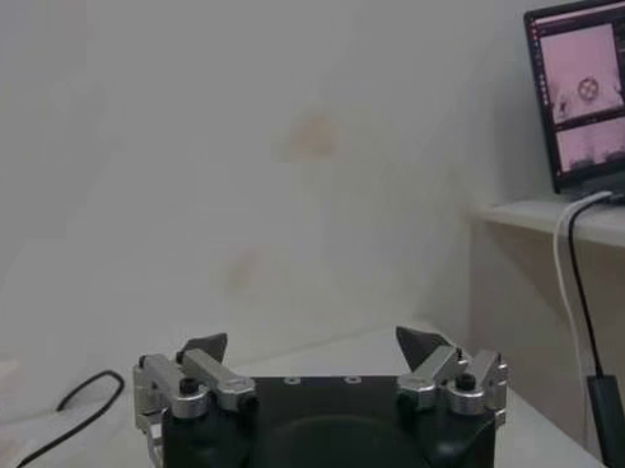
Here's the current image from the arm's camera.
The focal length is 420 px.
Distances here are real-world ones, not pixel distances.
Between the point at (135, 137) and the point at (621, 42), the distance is 0.703 metres.
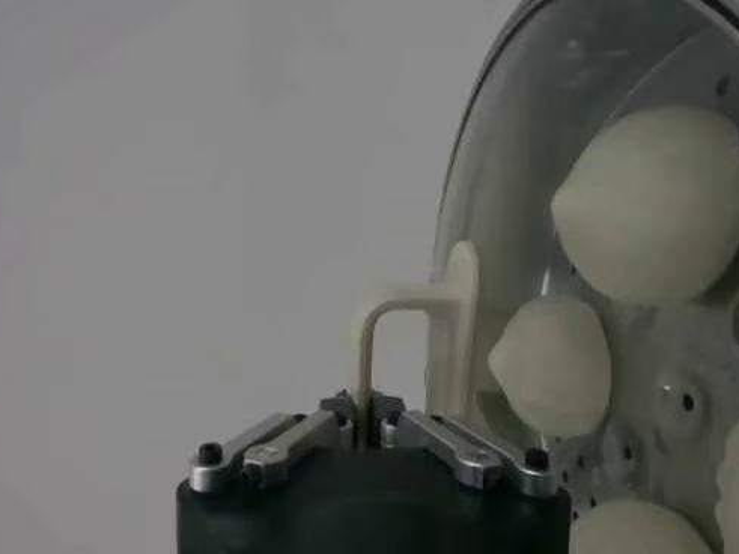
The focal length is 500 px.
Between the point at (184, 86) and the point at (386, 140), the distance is 0.206 metres.
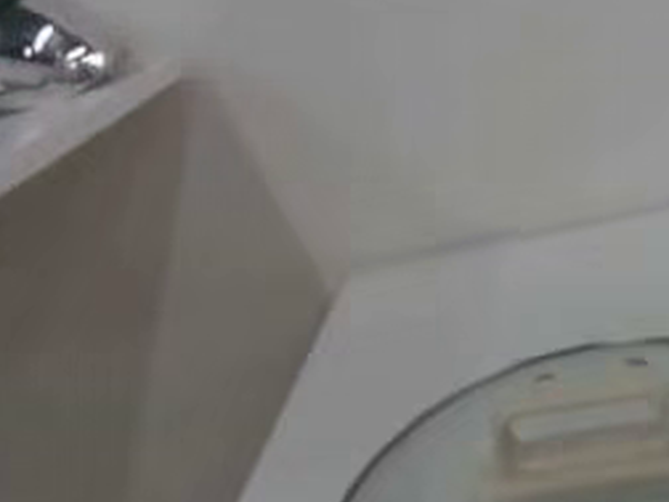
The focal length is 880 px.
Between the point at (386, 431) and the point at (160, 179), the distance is 0.357 metres.
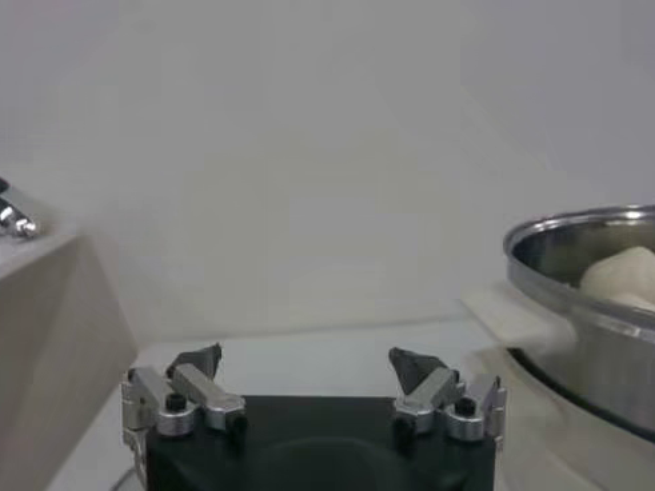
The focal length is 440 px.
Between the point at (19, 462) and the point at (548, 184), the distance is 1.025 metres.
